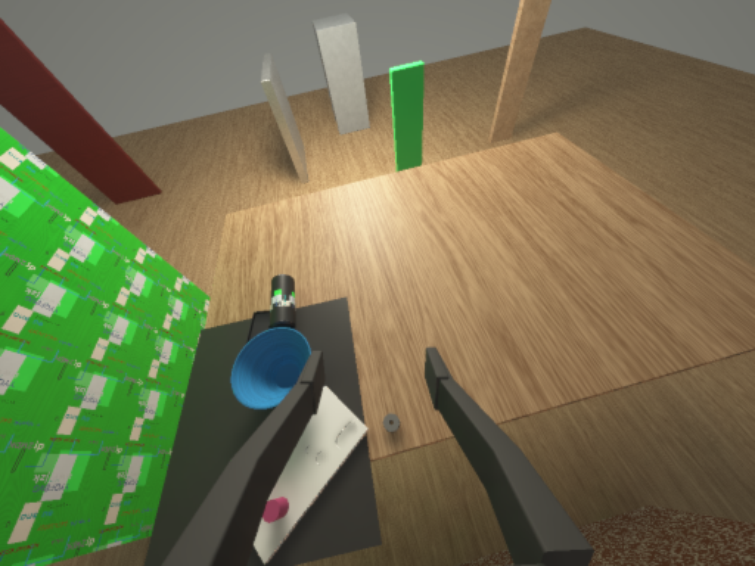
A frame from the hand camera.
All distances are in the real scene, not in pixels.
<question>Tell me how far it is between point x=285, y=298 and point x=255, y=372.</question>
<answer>0.158m</answer>
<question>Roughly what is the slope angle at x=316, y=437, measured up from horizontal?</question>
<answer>0°</answer>
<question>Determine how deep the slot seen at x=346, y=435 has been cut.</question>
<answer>0.006m</answer>
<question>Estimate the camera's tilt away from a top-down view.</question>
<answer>36°</answer>
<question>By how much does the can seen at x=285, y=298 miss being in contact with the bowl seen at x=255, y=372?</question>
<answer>0.031m</answer>
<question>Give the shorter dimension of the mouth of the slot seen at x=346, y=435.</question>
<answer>0.023m</answer>
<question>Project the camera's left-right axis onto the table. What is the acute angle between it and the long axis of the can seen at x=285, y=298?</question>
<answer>78°</answer>
